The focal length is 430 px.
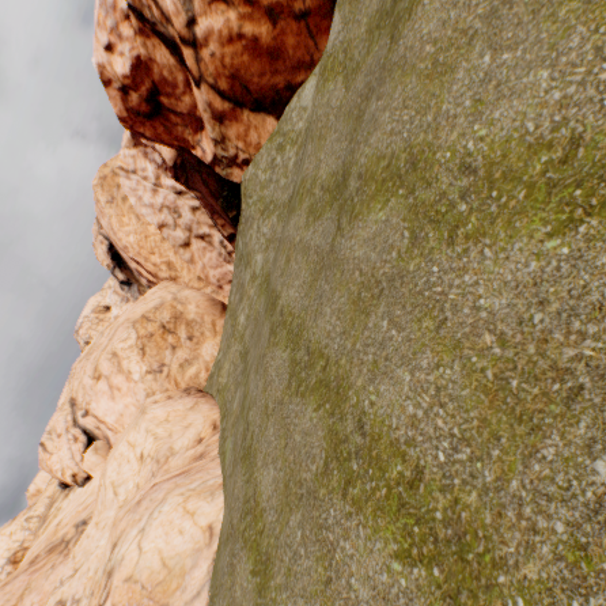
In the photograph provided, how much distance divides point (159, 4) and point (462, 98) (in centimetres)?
2147

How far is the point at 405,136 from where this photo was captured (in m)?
6.37

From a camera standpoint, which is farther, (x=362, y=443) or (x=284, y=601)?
(x=284, y=601)

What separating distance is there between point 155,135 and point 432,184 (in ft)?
95.1

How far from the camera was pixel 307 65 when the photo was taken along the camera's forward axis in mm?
20617

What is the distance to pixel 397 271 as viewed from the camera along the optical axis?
18.0 ft

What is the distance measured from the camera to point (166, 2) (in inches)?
834

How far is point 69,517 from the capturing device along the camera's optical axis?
3129 centimetres

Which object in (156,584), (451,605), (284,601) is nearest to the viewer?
(451,605)

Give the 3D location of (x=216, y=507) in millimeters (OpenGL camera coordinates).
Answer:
(-2562, -6088, -12249)

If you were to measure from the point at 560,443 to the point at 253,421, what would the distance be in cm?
863

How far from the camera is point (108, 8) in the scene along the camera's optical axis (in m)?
24.8

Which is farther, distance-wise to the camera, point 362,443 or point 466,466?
point 362,443

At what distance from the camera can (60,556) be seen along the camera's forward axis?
25787mm

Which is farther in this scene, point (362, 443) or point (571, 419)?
point (362, 443)

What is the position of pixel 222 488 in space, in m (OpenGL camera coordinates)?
(-2.66, -6.12, -13.62)

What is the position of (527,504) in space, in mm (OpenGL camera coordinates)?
(1546, -1398, -2854)

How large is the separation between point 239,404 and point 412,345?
1187 centimetres

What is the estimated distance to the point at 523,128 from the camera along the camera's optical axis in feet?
14.1

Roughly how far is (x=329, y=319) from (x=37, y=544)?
3759cm

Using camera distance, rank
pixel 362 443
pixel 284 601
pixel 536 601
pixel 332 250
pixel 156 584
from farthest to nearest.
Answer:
pixel 156 584 > pixel 332 250 > pixel 284 601 > pixel 362 443 > pixel 536 601

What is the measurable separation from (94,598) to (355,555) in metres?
13.6

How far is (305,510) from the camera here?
5745mm
